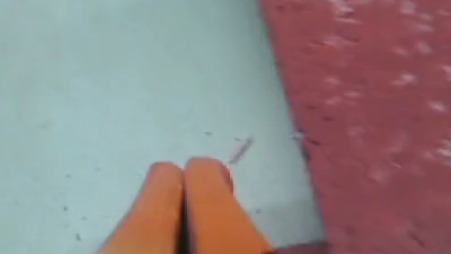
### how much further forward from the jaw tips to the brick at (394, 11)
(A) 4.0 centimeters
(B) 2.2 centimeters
A

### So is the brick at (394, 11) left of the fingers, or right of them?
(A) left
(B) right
B

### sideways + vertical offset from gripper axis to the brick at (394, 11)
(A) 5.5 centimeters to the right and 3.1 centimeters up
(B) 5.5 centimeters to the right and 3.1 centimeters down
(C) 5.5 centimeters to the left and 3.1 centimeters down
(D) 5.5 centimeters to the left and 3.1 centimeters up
A

